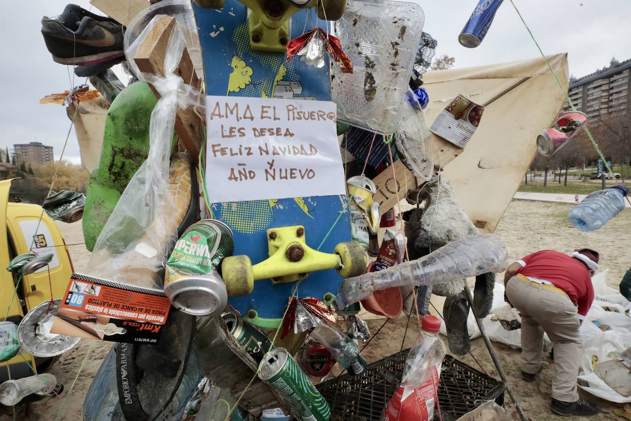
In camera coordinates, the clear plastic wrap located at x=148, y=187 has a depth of 46 centimeters.
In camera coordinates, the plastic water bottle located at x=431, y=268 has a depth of 58 centimeters.
